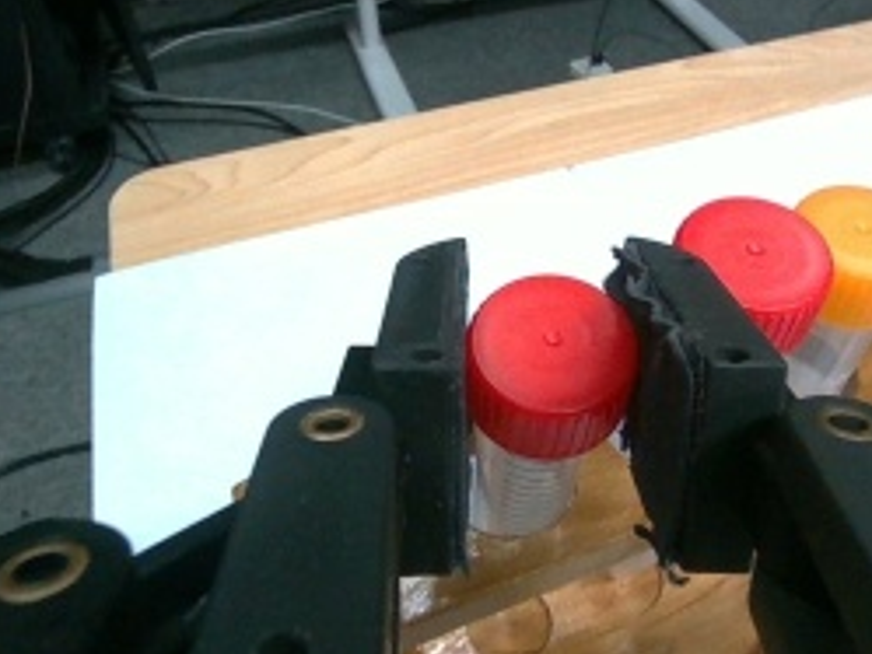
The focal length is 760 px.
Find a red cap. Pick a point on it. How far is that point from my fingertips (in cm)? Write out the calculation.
Where the fingertips would meet: pixel (537, 331), depth ~ 11.4 cm
Red cap: pixel (551, 340), depth ~ 8.8 cm
Ahead = object depth - fingertip depth = 8.8 - 11.4 = -2.6 cm
Right of the fingertips ~ 0.0 cm
Down from the fingertips ~ 0.0 cm
Distance = sqrt(ahead**2 + right**2 + down**2) = sqrt((-2.6)**2 + 0.0**2 + 0.0**2) = 2.6 cm
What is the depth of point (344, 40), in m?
1.74
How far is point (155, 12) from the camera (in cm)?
186.1
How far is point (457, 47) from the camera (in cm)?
169.5
